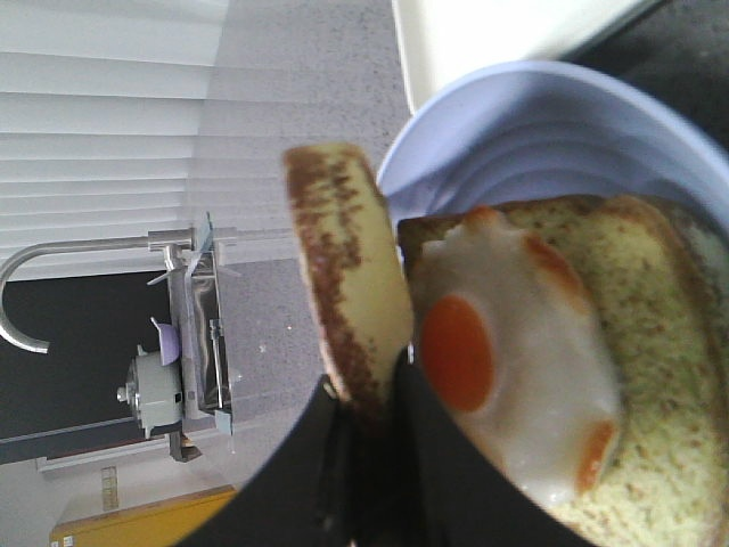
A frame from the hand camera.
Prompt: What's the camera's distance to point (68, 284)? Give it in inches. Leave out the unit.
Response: 75.0

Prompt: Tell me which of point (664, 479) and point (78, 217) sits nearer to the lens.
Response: point (664, 479)

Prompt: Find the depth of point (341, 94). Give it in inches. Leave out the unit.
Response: 14.6

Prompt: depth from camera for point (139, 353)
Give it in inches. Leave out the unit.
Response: 75.5

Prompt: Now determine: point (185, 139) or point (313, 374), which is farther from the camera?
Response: point (185, 139)

